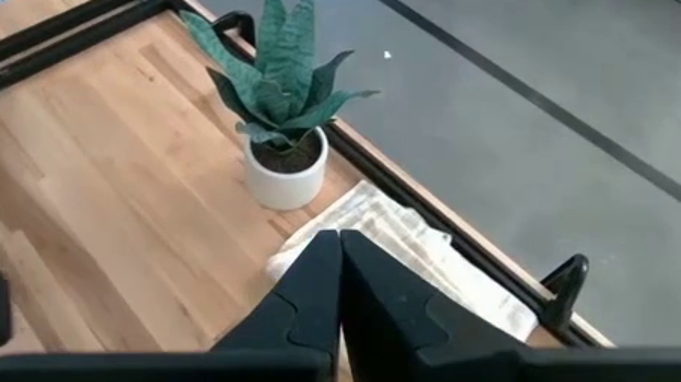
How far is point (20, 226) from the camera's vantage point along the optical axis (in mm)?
544

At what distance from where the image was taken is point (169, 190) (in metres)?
0.598

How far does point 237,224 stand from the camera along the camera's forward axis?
585mm

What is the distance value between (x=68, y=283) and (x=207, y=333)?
165 millimetres

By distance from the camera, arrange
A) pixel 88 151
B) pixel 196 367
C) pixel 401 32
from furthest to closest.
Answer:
pixel 401 32
pixel 88 151
pixel 196 367

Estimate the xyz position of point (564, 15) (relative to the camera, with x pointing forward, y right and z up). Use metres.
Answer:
(2.320, 1.029, 0.815)

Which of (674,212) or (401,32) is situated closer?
(674,212)

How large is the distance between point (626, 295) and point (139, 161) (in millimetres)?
1526

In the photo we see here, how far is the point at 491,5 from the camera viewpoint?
91.08 inches

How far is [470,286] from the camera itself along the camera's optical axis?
1.832 feet

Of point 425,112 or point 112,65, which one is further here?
point 425,112

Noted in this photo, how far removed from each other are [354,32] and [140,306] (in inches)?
71.51

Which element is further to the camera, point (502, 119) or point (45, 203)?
point (502, 119)

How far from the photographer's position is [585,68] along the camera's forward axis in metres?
2.135

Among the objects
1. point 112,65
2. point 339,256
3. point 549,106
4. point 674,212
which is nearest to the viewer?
point 339,256

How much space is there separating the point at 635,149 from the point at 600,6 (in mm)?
878

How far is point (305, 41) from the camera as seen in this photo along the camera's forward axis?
0.507m

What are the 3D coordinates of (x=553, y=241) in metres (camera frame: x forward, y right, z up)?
(1.653, 0.682, -0.161)

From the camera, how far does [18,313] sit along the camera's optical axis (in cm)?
49.3

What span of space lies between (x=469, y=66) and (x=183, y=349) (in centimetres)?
184.4

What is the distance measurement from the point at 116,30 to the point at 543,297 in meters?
0.700

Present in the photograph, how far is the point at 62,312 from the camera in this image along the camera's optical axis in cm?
50.1

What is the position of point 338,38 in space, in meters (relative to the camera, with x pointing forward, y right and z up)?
(2.089, -0.013, 0.658)
